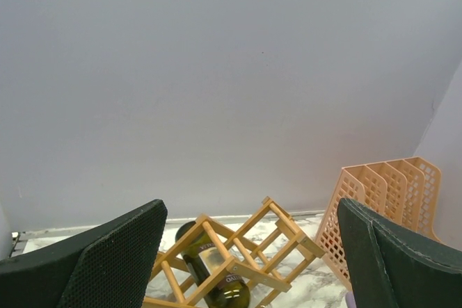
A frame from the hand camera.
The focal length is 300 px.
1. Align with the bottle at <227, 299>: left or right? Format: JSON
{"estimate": "left"}
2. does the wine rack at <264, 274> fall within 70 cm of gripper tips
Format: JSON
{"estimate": true}
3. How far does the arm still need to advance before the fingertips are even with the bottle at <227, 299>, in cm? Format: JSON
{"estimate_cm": 7.1}
